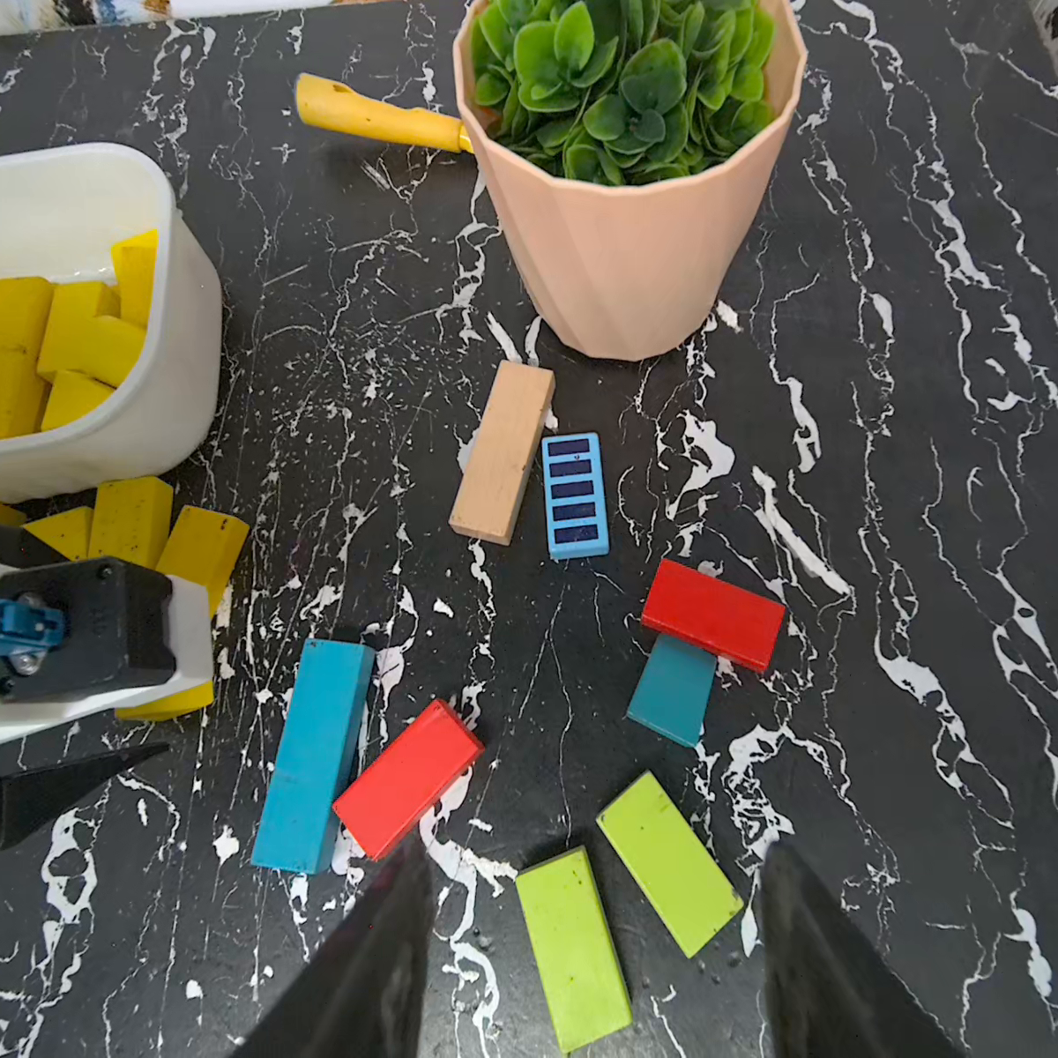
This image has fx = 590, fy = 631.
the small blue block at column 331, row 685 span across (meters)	0.033
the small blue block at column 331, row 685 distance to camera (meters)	0.269
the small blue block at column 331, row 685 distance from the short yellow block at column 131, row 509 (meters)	0.142
